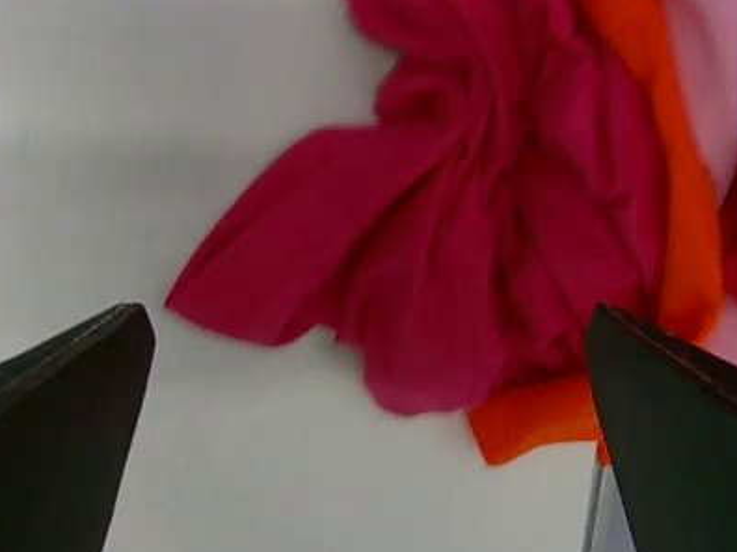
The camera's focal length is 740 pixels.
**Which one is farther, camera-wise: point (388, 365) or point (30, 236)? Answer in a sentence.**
The farther one is point (388, 365).

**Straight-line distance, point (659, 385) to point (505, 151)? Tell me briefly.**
Somewhere around 16.9 cm.

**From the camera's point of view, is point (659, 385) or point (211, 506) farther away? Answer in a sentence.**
My answer is point (211, 506).

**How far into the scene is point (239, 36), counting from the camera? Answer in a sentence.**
Its depth is about 24.5 cm.

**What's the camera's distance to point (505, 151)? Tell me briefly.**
26.8 cm from the camera.

